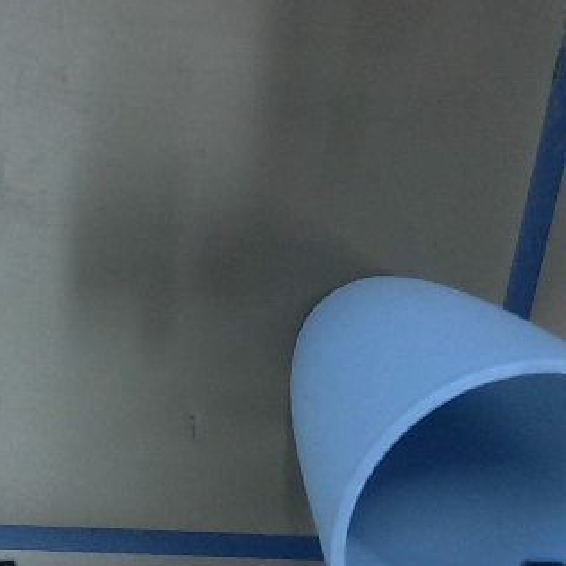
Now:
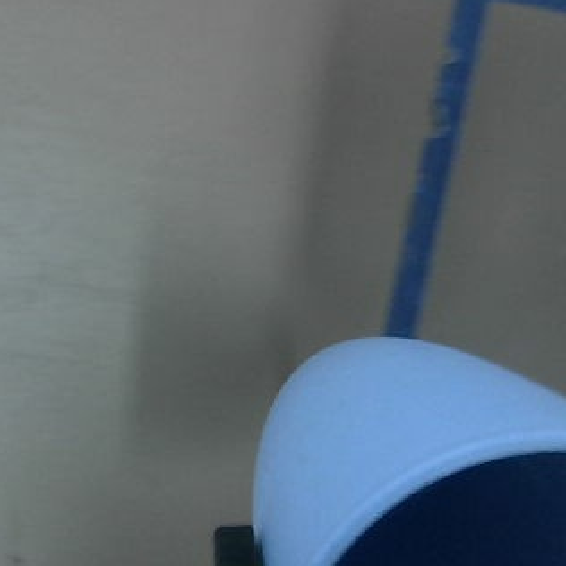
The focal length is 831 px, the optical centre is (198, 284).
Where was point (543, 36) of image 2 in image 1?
out of view
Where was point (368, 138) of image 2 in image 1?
out of view
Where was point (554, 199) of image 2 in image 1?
out of view
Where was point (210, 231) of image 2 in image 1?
[364, 99]
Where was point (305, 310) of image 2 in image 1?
[454, 170]
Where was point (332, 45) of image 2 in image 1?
out of view
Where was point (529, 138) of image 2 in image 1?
out of view
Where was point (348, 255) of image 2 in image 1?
[496, 113]
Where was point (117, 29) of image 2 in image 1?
out of view
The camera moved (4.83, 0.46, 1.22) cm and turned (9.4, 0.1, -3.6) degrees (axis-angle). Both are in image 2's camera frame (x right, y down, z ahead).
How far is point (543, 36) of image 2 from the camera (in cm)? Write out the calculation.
Same point in image 1: out of view, so can't triangulate
Depth: about 24.5 cm
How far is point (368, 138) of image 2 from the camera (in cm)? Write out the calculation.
Same point in image 1: out of view, so can't triangulate
Depth: about 24.5 cm
